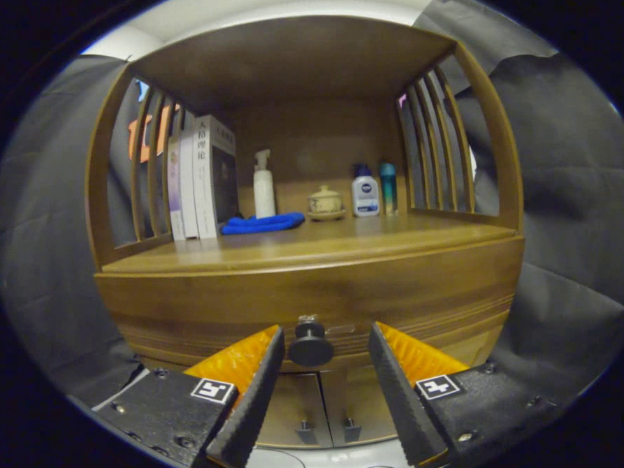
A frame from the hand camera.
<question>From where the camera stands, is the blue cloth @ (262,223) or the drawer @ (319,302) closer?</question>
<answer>drawer</answer>
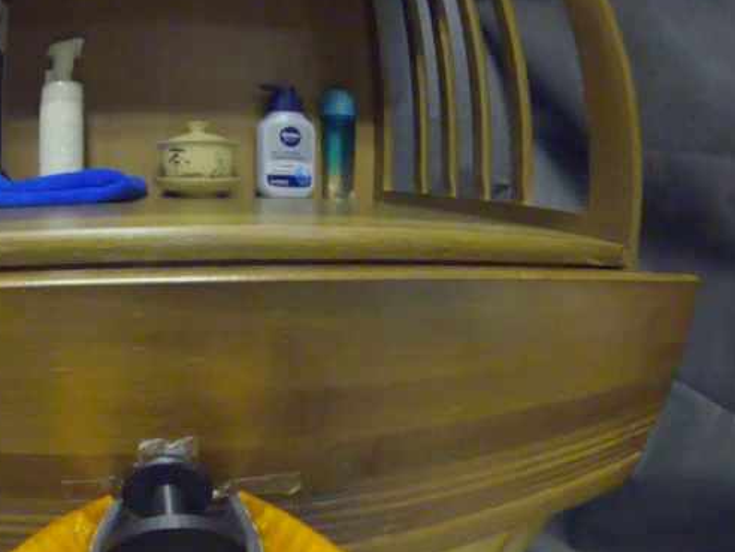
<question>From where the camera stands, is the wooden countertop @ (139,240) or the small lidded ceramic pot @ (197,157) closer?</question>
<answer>wooden countertop</answer>
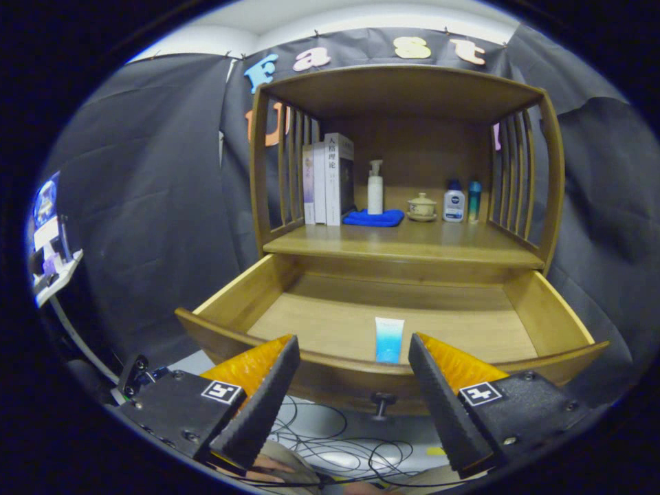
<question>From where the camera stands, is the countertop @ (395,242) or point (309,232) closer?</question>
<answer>countertop @ (395,242)</answer>
